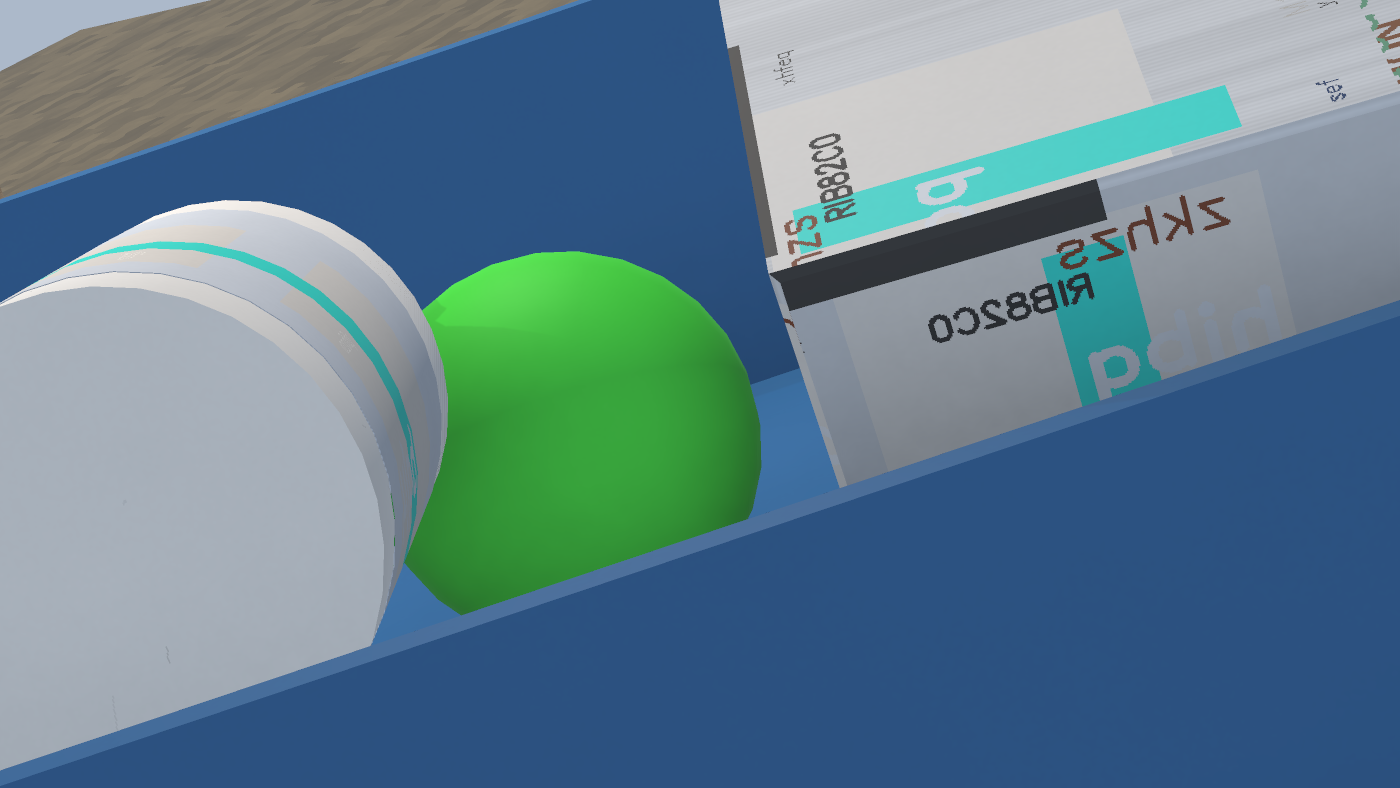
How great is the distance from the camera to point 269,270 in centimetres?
40.7

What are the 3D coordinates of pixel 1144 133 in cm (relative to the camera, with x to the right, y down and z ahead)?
(4.0, -2.3, 32.8)

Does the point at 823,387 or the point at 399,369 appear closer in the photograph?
the point at 823,387

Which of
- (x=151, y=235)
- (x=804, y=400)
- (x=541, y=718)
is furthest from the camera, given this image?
(x=804, y=400)

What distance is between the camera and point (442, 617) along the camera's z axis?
563mm

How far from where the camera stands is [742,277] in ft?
2.036

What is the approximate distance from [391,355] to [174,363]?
0.063 m

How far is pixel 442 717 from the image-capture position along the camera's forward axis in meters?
0.325

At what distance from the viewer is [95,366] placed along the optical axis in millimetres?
364

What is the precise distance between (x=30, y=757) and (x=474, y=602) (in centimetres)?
14.7

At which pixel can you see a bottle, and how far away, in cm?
(203, 466), 36.5 cm

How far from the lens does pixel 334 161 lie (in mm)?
612

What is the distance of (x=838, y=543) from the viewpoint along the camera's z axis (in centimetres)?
32.2

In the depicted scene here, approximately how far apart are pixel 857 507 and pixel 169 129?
205.30 inches

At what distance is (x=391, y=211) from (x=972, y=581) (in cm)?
30.4

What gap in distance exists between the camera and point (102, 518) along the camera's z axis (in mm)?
366

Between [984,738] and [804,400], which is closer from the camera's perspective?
[984,738]

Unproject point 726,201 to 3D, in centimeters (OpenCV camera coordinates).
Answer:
(0.4, -3.3, 61.7)
